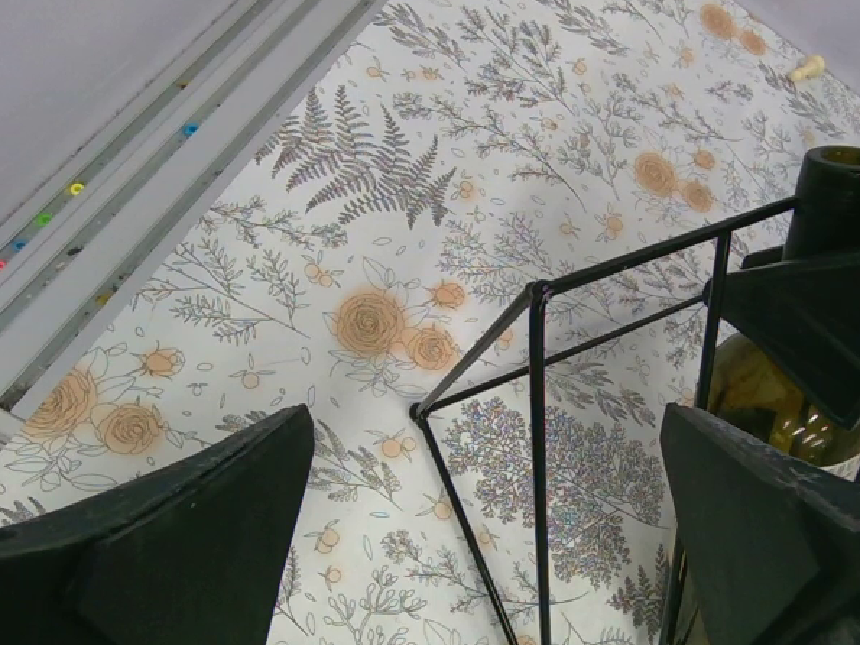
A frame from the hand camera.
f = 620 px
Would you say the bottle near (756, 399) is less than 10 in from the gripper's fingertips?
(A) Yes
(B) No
(A)
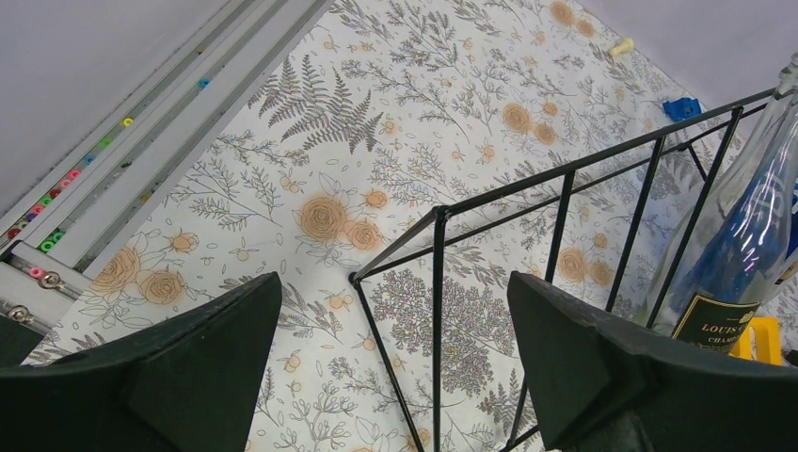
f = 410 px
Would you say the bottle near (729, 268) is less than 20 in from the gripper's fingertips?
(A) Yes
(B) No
(A)
